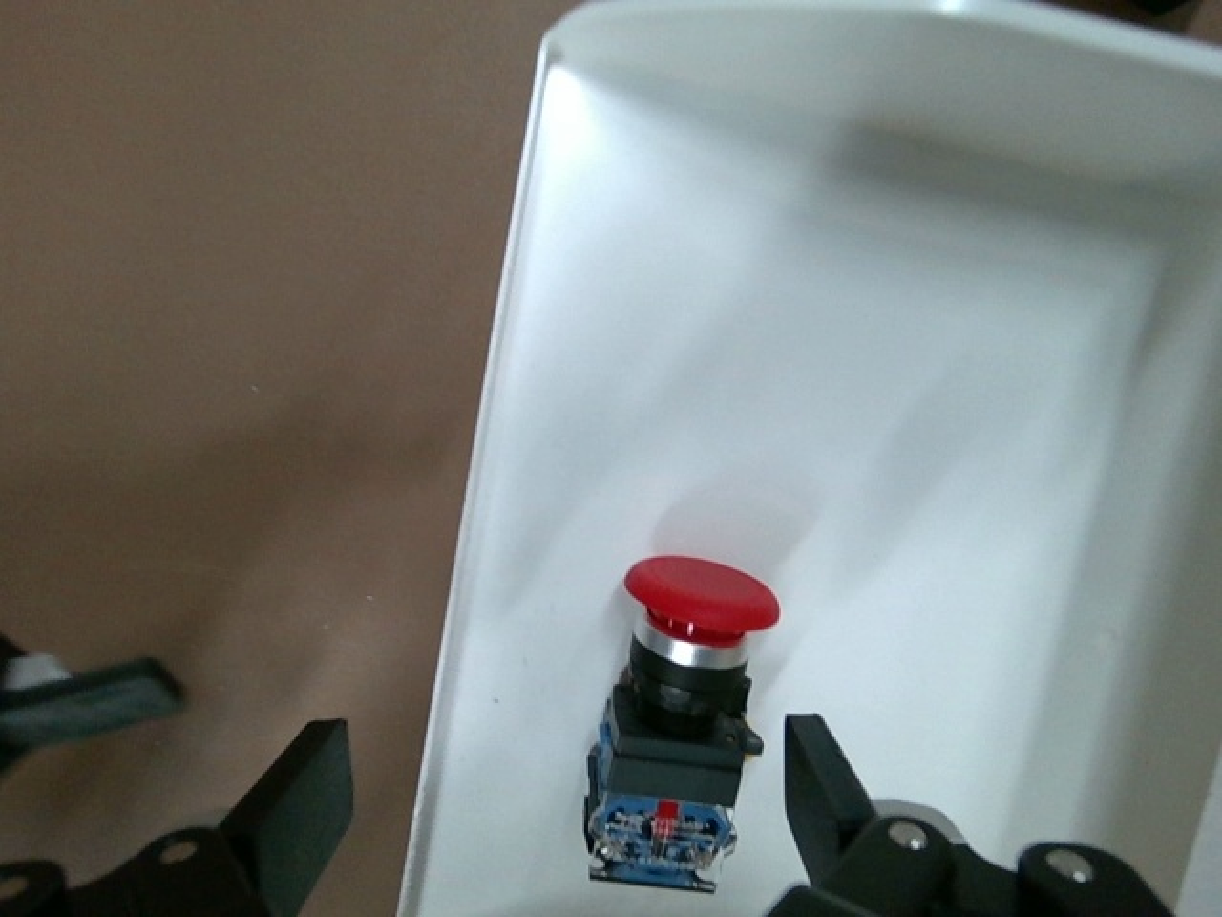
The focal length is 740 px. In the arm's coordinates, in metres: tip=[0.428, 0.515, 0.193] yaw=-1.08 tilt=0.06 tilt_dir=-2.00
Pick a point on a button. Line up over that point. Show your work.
Button: at (690, 709)
Going straight down, the gripper lands at: (569, 651)
Error right in the image ≈ 0.029 m
Error up in the image ≈ -0.002 m
Image right, in the arm's axes = (cos(yaw), sin(yaw)) = (cos(-1.08), sin(-1.08)) = (0.471, -0.882)
Image up, in the arm's axes = (-sin(yaw), cos(yaw)) = (0.882, 0.471)
Move = error right * image right + error up * image up = 0.029 * (0.471, -0.882) + (-0.002) * (0.882, 0.471) = (0.012, -0.027) m
Goal = tip + move = (0.428, 0.515) + (0.012, -0.027) = (0.440, 0.488) m
Distance to move = sqrt(0.012^2 + (-0.027)^2) = 0.030 m
Already lined up (within 0.02 m)? 0.030 >= 0.02, so no
